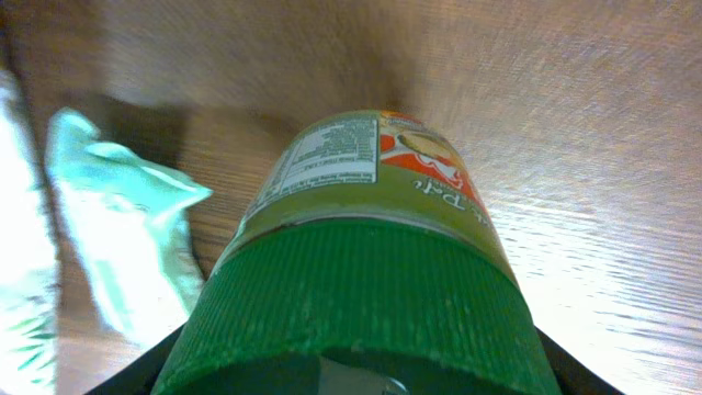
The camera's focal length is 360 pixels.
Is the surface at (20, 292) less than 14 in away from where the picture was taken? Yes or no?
yes

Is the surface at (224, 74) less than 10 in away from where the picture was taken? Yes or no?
yes

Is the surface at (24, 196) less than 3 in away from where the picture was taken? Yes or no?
no

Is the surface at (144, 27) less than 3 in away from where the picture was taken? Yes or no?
no

